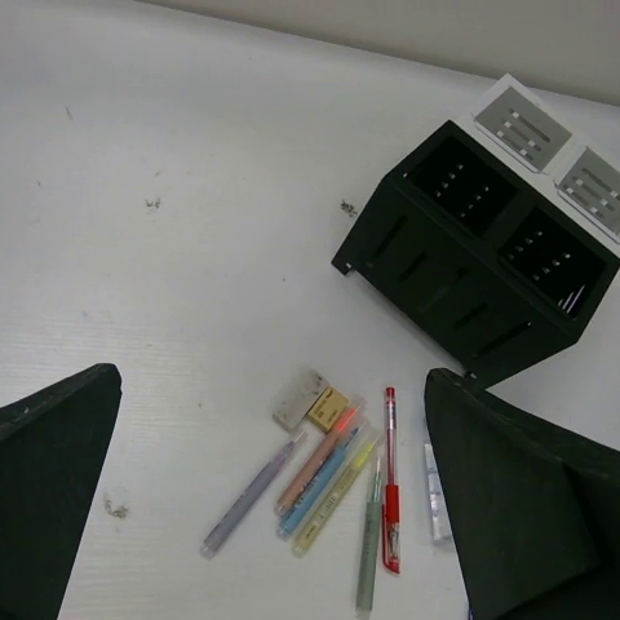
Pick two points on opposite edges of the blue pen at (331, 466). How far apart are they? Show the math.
True size ≈ 11.2 cm
Edges: (280, 535), (363, 424)
Size in the image = √((363 - 280)² + (535 - 424)²) = 139 px
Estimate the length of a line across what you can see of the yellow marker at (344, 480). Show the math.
True size ≈ 11.8 cm
Edges: (295, 554), (377, 432)
Size in the image = √((377 - 295)² + (554 - 432)²) = 147 px
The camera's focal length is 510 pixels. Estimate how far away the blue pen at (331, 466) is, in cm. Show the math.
Depth = focal length × true size / size in the image = 510 × 11.2 / 139 = 41.1 cm
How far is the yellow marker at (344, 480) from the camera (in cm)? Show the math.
Depth = focal length × true size / size in the image = 510 × 11.8 / 147 = 40.9 cm
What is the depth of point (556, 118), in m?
0.463
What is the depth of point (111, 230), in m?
0.454
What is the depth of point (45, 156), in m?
0.471
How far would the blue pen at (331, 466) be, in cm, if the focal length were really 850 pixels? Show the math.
Depth = focal length × true size / size in the image = 850 × 11.2 / 139 = 68.5 cm
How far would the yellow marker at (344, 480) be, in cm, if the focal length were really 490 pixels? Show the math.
Depth = focal length × true size / size in the image = 490 × 11.8 / 147 = 39.3 cm
